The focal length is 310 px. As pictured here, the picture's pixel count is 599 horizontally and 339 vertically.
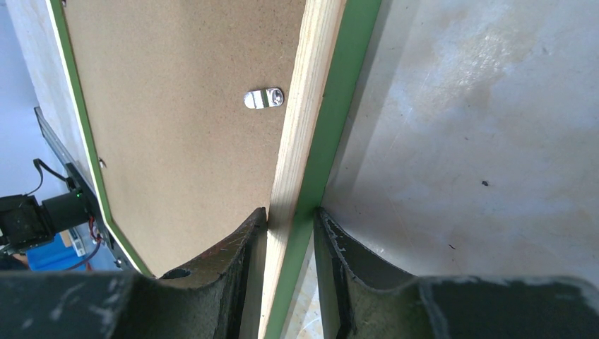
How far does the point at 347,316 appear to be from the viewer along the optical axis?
0.205 feet

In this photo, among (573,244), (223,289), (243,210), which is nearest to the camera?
(223,289)

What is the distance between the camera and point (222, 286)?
0.062m

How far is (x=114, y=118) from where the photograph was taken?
0.286 m

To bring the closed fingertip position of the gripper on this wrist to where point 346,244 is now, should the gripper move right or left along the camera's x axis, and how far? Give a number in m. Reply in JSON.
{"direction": "right", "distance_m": 0.019}

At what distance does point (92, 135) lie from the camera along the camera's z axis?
14.32 inches

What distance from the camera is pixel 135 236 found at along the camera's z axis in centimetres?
37.8

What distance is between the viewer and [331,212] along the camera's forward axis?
0.145 metres

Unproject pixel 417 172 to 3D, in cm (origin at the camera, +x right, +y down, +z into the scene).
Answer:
(4.2, 0.0, 10.9)

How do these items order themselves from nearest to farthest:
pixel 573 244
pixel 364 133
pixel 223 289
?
pixel 223 289 < pixel 573 244 < pixel 364 133

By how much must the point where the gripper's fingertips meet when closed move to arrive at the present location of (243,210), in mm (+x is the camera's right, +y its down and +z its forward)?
(-29, 2, 28)

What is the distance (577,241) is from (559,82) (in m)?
0.044

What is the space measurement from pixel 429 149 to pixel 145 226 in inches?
12.49

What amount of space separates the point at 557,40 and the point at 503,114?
0.020m

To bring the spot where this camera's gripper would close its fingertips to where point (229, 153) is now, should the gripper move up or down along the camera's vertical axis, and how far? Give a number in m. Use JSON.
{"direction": "up", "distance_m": 0.030}

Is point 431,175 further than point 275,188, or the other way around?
point 275,188

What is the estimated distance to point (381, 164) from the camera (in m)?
0.118

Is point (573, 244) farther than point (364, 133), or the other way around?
point (364, 133)

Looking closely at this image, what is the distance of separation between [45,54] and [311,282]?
1.740 feet

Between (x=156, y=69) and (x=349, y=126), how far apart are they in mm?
142

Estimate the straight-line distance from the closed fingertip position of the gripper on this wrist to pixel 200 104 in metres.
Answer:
0.081

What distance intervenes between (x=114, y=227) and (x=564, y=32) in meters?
0.501

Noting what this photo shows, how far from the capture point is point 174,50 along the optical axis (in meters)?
0.172

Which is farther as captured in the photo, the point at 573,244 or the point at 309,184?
the point at 309,184

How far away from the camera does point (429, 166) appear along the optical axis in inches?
4.15

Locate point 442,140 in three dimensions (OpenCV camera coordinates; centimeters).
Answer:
(4.7, -1.0, 9.9)

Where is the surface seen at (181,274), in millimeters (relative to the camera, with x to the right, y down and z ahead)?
(-28, 24, 71)
